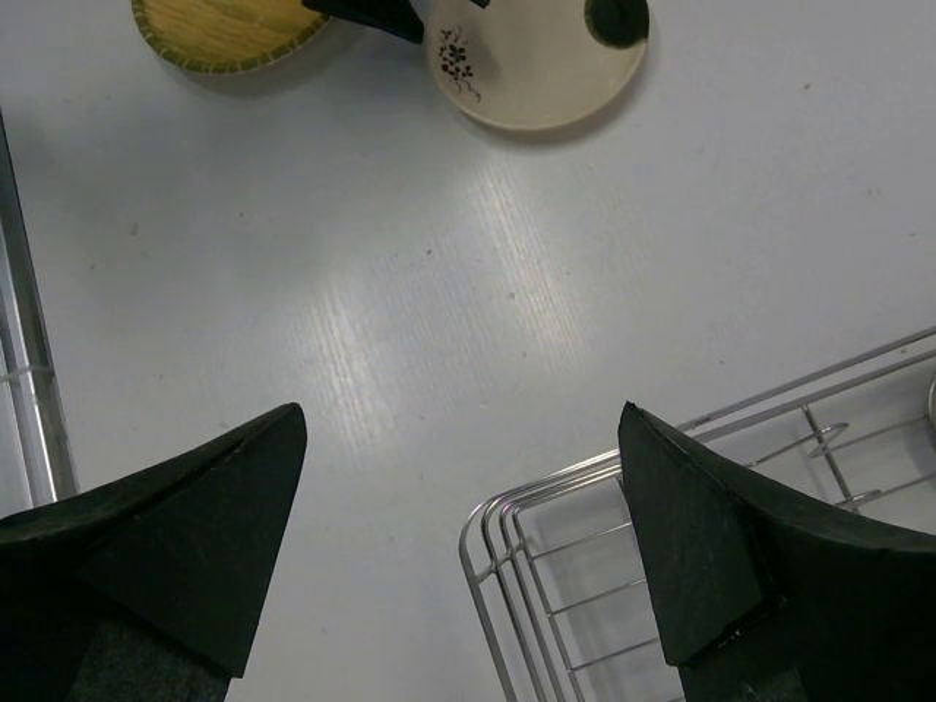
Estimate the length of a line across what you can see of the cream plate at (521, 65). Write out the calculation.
True size: about 14.1 cm
Opposite edges: (430, 65), (638, 65)
Apparent size = 638 - 430 = 208 px
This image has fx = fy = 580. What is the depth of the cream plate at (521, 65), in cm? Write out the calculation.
Depth = focal length * true size / apparent size = 580 * 14.1 / 208 = 39.3 cm
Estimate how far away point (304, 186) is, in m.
0.41
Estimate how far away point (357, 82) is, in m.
0.42
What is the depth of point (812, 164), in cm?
36.2
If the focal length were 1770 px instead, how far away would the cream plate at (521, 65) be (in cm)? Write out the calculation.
Depth = focal length * true size / apparent size = 1770 * 14.1 / 208 = 120.0 cm
